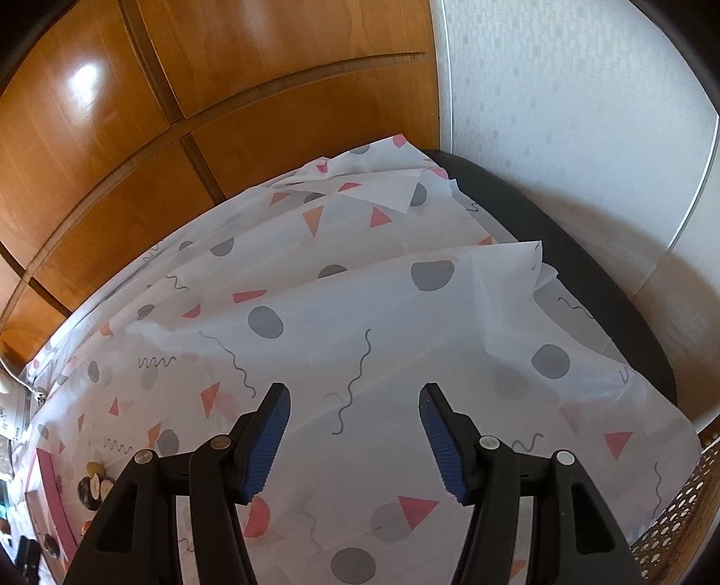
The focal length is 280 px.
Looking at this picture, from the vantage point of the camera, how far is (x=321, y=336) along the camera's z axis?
0.709 ft

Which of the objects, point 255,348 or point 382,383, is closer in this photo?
point 382,383

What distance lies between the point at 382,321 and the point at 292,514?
16.1cm

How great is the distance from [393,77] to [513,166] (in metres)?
0.222

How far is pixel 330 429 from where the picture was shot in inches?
7.46

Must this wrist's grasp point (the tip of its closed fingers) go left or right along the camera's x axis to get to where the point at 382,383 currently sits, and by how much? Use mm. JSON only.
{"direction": "right", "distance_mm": 20}

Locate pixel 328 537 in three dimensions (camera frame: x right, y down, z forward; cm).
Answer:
(-1.8, 15.6, 14.7)

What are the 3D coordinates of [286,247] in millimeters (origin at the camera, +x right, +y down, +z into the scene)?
(-72, -72, 285)

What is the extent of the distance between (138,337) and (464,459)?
0.355m

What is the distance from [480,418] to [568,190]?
297mm

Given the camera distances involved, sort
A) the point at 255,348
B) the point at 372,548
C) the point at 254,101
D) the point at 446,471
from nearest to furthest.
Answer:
the point at 446,471 → the point at 372,548 → the point at 255,348 → the point at 254,101

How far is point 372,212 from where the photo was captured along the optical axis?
28.5 centimetres

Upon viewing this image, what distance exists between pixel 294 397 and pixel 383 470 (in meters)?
0.088

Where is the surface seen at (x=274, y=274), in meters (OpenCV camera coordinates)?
(-0.082, -0.041, 0.276)

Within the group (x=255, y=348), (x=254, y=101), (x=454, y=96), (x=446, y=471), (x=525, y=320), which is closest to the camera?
(x=446, y=471)

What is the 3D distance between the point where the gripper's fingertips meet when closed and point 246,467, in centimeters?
7.1

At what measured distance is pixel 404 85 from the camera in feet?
1.032

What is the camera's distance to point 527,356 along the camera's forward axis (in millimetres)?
167

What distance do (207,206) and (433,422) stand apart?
400 millimetres

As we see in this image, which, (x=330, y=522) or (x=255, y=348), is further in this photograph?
(x=255, y=348)

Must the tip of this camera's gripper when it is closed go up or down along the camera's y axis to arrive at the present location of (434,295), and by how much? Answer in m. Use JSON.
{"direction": "up", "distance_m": 0.050}

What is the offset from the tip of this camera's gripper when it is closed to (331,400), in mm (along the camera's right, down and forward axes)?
(-18, 28, 72)

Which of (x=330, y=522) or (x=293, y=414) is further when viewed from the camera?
(x=293, y=414)

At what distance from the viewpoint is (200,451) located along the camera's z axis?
0.220 ft

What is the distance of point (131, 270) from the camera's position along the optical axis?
0.324 meters

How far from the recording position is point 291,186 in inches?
13.12

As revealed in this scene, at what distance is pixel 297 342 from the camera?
0.220 m
